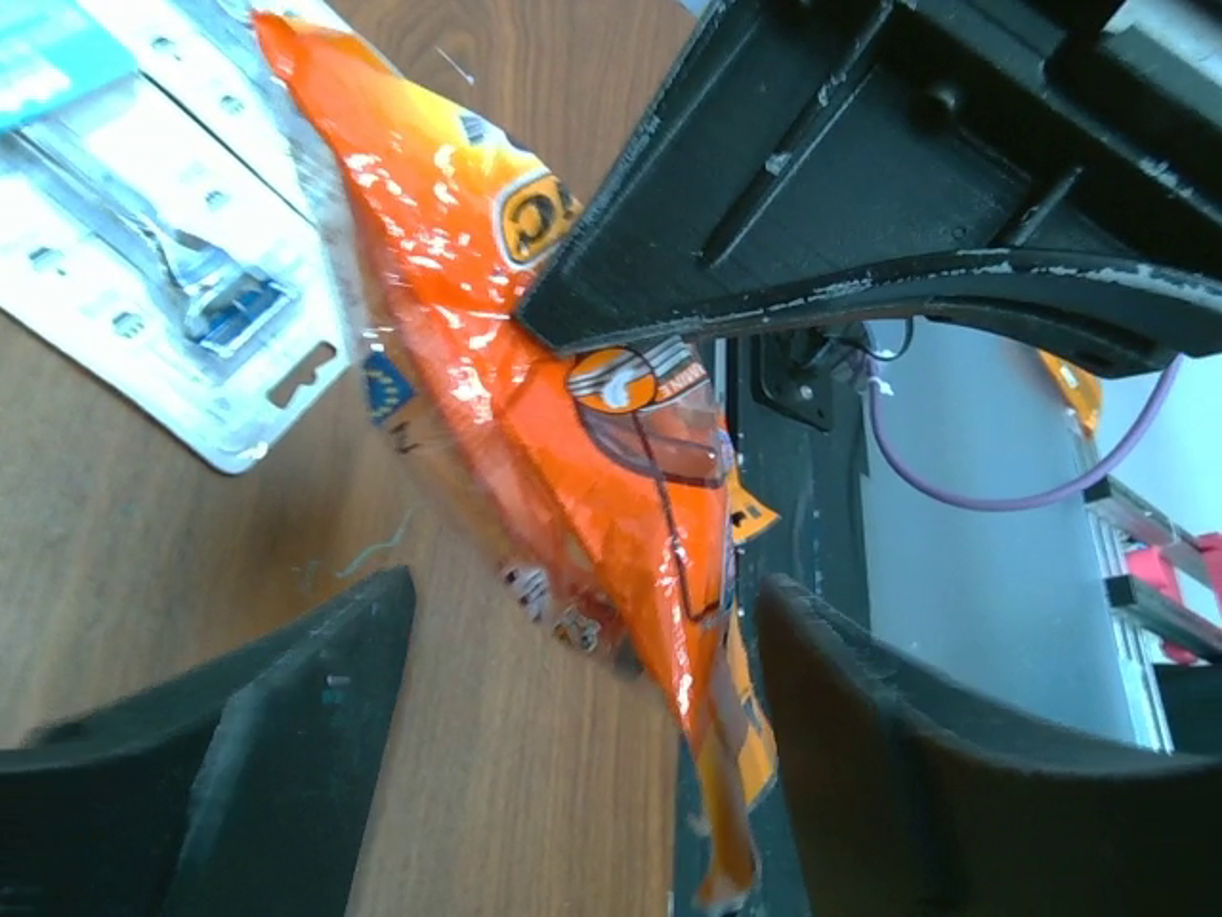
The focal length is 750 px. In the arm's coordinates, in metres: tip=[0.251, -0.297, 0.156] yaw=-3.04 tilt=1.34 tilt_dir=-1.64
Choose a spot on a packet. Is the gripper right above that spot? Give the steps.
Packet: pixel (587, 467)
Going straight down, the gripper lands at: (582, 587)
Offset right in the image: about -0.017 m
Offset up in the image: about 0.012 m
Image right, in the arm's axes = (cos(yaw), sin(yaw)) = (cos(-3.04), sin(-3.04)) = (-0.995, -0.101)
Image up, in the arm's axes = (-sin(yaw), cos(yaw)) = (0.101, -0.995)
Move = offset right * image right + offset up * image up = -0.017 * (-0.995, -0.101) + 0.012 * (0.101, -0.995) = (0.018, -0.010) m
New position = tip + move = (0.251, -0.297) + (0.018, -0.010) = (0.269, -0.307) m
Distance to move = sqrt(0.018^2 + (-0.010)^2) = 0.021 m
Lined up (within 0.02 m)? 0.021 >= 0.02, so no
